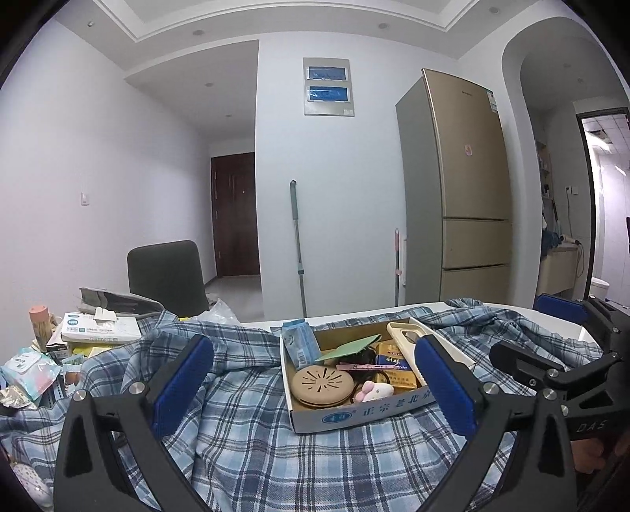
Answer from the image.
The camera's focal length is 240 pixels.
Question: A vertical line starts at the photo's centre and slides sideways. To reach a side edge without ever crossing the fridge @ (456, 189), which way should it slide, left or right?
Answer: left

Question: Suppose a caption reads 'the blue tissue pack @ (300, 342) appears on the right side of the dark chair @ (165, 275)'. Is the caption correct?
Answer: yes

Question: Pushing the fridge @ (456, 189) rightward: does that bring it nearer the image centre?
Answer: no

